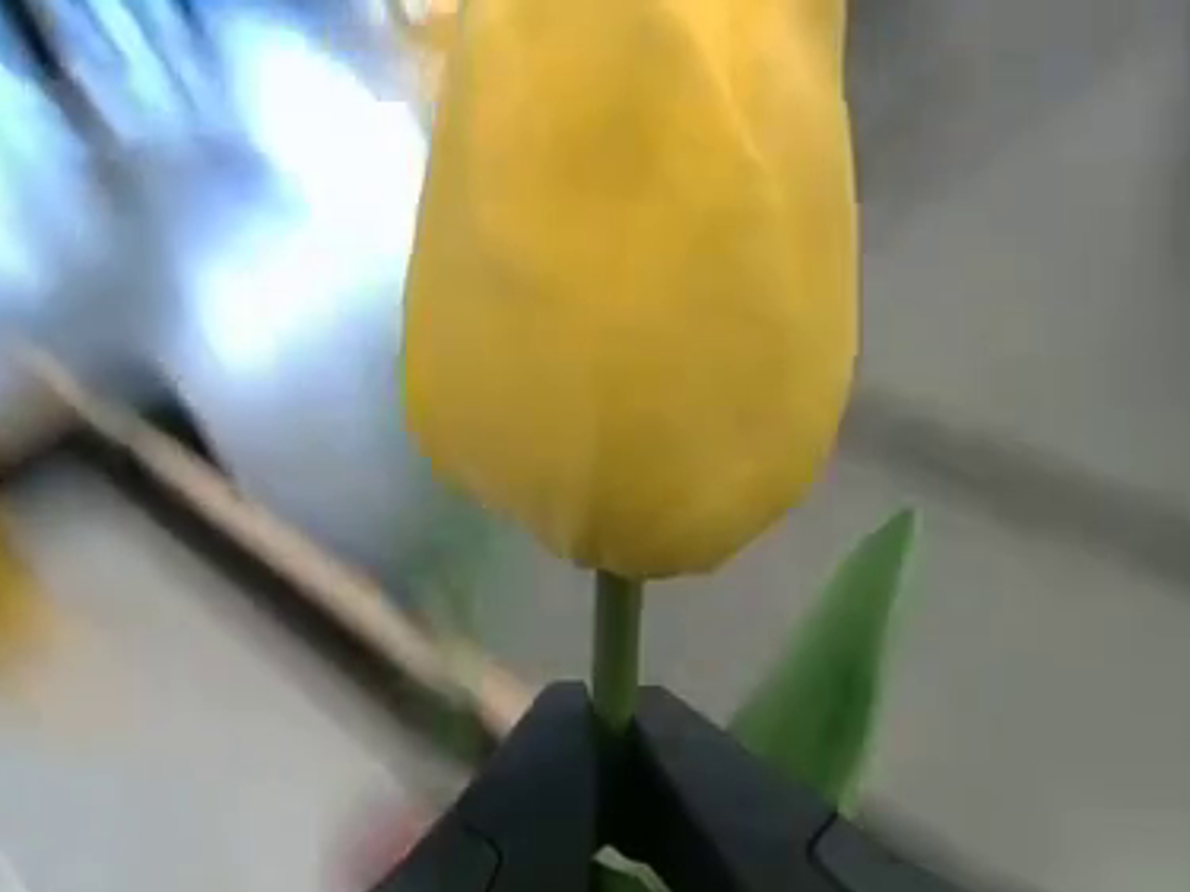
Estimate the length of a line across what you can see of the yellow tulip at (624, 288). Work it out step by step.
True span ≈ 3.9 cm
Opposite edges: (407, 288), (855, 288)
Span in pixels = 855 - 407 = 448 px
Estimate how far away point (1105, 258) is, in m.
2.044
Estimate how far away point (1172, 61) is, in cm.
254.3
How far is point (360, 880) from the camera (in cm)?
41.0
